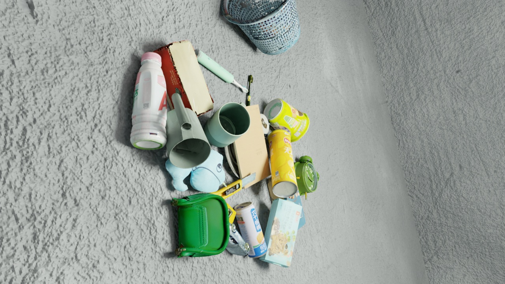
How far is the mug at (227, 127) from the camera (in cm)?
86.9
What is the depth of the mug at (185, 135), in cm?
72.9
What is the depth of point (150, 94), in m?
0.69
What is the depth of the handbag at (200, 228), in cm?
76.1
